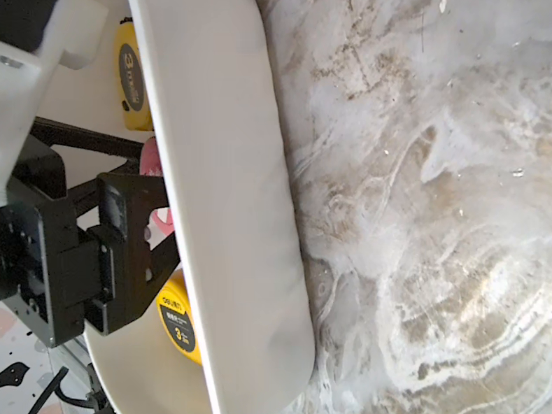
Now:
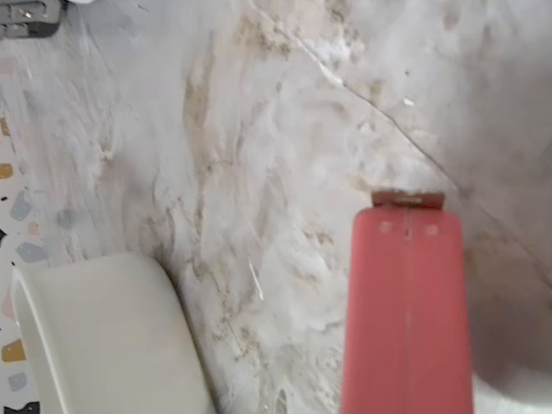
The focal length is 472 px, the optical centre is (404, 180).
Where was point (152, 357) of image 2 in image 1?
[242, 73]
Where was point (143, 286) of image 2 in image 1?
out of view
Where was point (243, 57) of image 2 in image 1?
out of view
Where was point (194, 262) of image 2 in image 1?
out of view
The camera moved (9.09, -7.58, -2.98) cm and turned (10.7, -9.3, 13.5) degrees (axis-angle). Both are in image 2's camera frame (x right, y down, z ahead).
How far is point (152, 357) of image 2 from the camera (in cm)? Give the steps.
In image 1: (242, 73)
Lens distortion: small, but non-square pixels can throw off triangulation
Depth by eye: about 24.3 cm
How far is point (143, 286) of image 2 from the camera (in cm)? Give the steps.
In image 1: out of view, so can't triangulate
Depth by eye: about 25.4 cm
